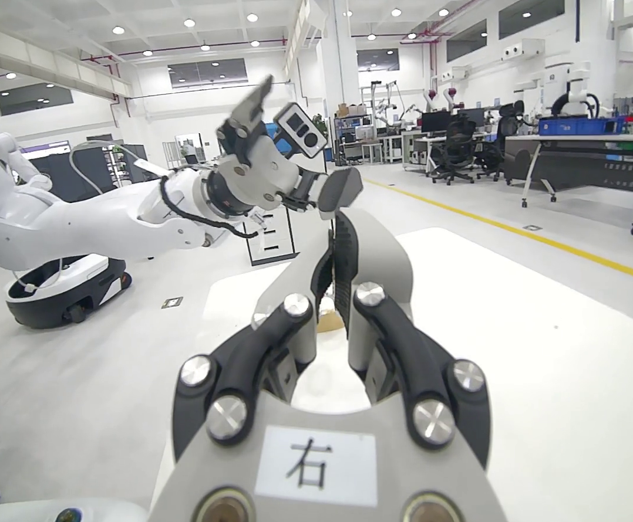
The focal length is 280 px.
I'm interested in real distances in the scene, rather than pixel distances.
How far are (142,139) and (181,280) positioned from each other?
5153mm

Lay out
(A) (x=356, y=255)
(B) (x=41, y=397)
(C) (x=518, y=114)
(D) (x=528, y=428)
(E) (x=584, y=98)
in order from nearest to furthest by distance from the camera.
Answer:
(A) (x=356, y=255) < (D) (x=528, y=428) < (B) (x=41, y=397) < (E) (x=584, y=98) < (C) (x=518, y=114)

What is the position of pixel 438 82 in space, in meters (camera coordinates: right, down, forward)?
(2.562, -3.696, 5.322)

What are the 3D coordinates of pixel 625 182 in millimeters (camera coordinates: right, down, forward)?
(2319, -566, 1872)

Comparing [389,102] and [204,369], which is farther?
[389,102]

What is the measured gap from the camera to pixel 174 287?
2.25 metres

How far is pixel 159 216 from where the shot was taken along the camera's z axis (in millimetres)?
348

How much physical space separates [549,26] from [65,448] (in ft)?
23.30

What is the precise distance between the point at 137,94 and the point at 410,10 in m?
5.87

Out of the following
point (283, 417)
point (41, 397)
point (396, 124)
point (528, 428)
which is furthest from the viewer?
point (396, 124)

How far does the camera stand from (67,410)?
1231 mm

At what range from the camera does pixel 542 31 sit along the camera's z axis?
393.9 centimetres

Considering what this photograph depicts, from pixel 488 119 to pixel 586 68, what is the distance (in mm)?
1524

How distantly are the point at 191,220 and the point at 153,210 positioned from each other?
0.05 metres

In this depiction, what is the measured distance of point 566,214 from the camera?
7.619ft

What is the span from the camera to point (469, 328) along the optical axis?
38.7 centimetres

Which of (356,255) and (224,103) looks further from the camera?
(224,103)

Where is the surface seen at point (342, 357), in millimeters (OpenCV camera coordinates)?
(37, 127, 388)

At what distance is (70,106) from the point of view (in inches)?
205.47

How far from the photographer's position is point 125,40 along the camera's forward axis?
470.7 centimetres

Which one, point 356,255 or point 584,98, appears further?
point 584,98

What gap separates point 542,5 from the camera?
12.380 feet

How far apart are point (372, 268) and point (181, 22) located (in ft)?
21.07
